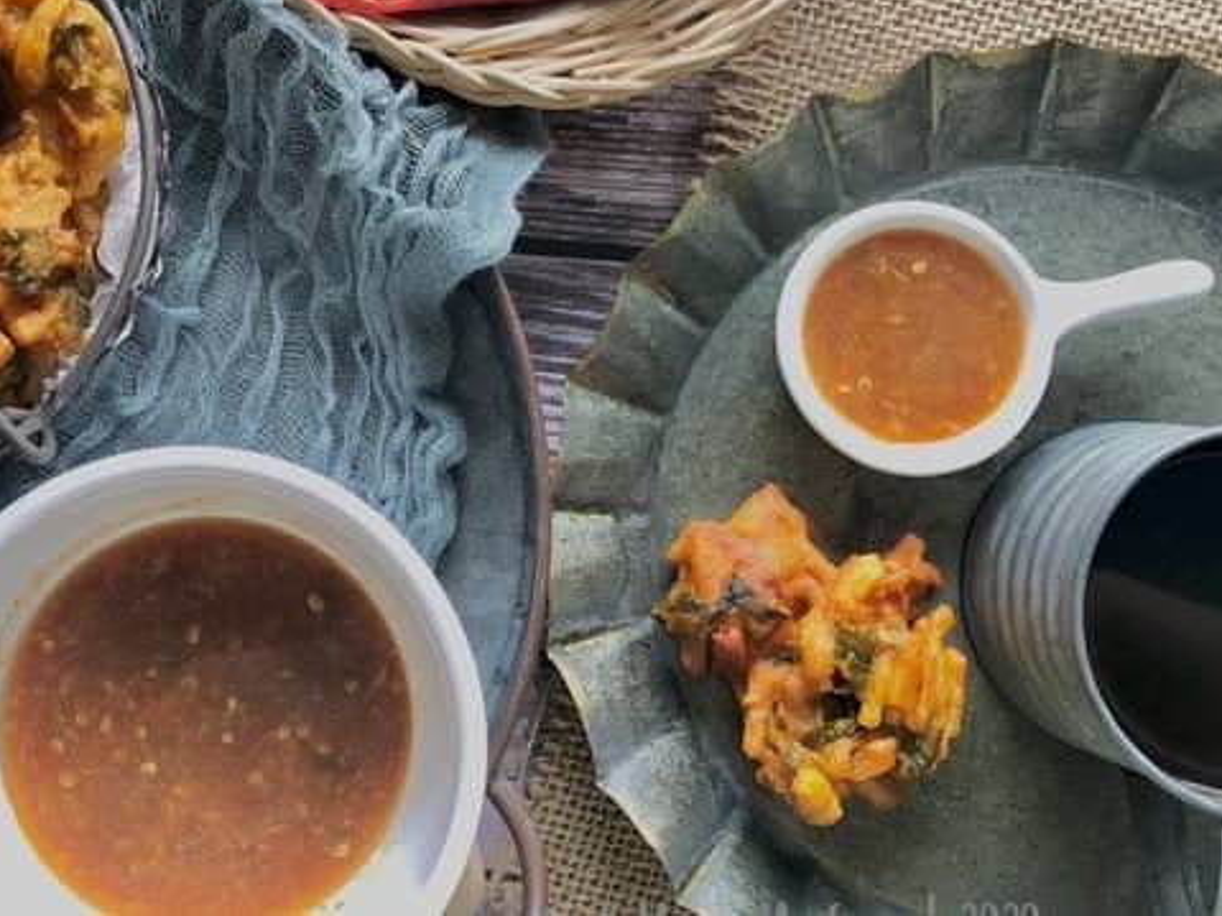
Work out how far the golden brown fritter at (820, 654) is from the camera's viewpoint. Use a full sentence. Relative to the camera, the golden brown fritter at (820, 654) sits at a depth of 574 mm.
I want to know how far the cup handle at (1126, 294) is from the camera. Tell me briefly. The cup handle at (1126, 294) sits 581 mm from the camera.
Give me the depth of the white ceramic bowl at (16, 580). Use a full sentence. From the lens, the white ceramic bowl at (16, 580) is about 548 mm away.
what's the real distance the cup handle at (1126, 294) to the white ceramic bowl at (16, 580)
Use a full sentence. The Euclidean distance from the cup handle at (1126, 294) to the white ceramic bowl at (16, 580) measures 254 mm.
What's the depth of point (253, 366) in this frame? Tell me briefly. From the lens, point (253, 366) is about 606 mm away.
I'd like the distance from the camera to point (866, 271). Tell me briefly. Measured from the camera, point (866, 271) is 596 mm away.
Is the gap between the camera and point (753, 503) smaller than 300 mm? Answer yes or no. No.
How far away does point (595, 498) sit from the point where this was shot? Tell me briefly. The range from the camera to point (595, 498) is 606 mm.
